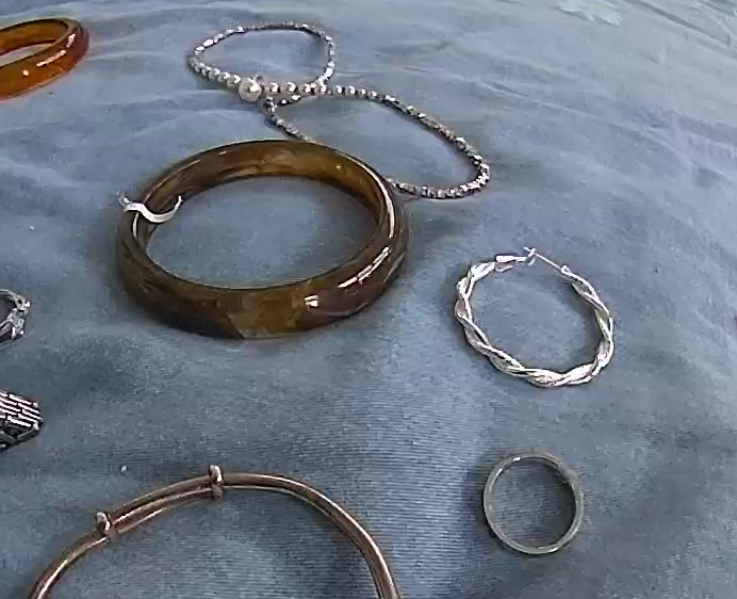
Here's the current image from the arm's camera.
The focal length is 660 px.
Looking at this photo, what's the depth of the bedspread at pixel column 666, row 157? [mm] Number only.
234
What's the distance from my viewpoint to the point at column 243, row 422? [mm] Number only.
128
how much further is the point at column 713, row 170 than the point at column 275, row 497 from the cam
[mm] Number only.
122
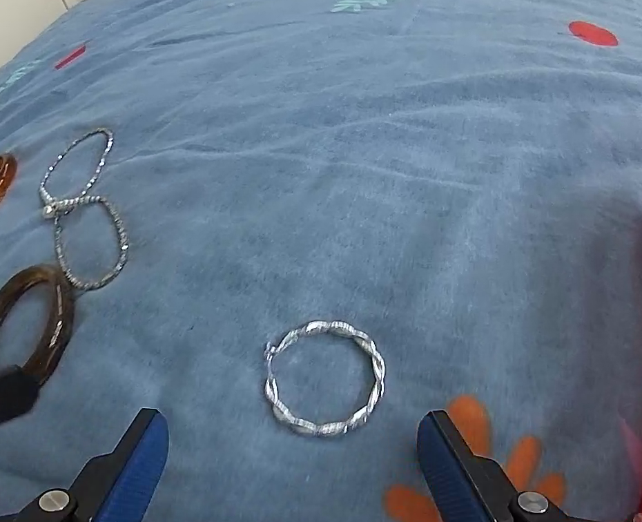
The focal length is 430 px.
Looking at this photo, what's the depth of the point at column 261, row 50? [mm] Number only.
284
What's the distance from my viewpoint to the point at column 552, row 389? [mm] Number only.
115
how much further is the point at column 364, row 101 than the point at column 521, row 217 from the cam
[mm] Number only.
63
